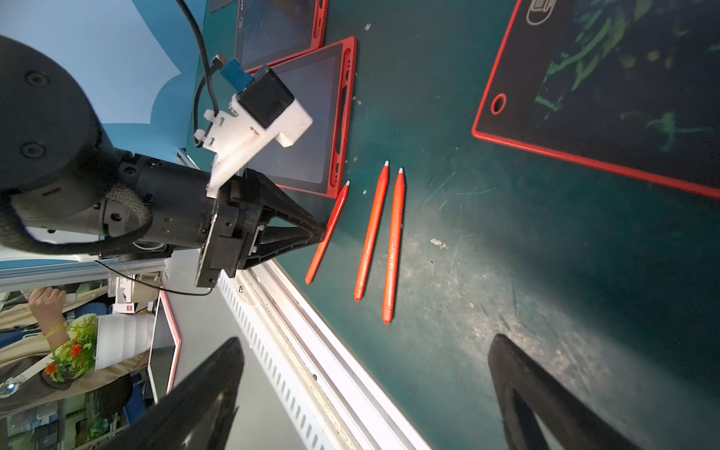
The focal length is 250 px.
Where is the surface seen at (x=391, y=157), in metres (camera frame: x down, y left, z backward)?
(-0.042, -0.026, -0.212)

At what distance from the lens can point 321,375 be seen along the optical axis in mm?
262

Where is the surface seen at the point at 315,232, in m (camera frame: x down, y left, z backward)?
(0.020, 0.043, -0.246)

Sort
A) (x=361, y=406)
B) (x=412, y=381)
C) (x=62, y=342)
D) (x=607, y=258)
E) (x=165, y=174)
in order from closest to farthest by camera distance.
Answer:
(x=607, y=258) < (x=165, y=174) < (x=412, y=381) < (x=361, y=406) < (x=62, y=342)

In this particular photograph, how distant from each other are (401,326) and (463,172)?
0.12m

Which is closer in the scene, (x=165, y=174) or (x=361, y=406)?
(x=165, y=174)

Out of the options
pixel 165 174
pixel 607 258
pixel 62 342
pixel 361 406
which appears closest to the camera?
pixel 607 258

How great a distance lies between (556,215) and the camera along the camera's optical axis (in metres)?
0.14

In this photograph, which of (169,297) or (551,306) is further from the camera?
(169,297)

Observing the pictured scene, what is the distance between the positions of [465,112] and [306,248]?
7.87 inches

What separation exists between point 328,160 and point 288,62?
0.14 metres

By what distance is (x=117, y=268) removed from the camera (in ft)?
2.03

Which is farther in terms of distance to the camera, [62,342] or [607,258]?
[62,342]

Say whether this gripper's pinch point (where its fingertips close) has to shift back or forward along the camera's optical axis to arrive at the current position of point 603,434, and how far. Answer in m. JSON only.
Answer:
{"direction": "back", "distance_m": 0.038}

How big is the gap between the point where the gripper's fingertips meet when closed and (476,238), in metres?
0.11

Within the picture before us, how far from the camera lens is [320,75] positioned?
0.880 ft

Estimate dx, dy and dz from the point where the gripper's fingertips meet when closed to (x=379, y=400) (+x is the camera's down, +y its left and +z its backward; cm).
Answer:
(9.9, -1.6, -11.8)

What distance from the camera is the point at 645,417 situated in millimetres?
116

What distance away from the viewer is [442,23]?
0.18 meters

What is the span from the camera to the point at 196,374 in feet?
0.25

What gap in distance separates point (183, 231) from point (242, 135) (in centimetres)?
7.8

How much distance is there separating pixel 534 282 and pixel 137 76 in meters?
0.73

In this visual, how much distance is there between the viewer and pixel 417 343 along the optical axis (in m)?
0.19

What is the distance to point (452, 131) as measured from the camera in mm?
178

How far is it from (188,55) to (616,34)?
2.287 feet

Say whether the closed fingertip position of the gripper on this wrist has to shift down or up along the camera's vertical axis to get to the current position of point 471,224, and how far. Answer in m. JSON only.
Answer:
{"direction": "up", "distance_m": 0.042}

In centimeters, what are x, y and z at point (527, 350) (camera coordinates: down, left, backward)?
(7.6, -9.7, -14.6)
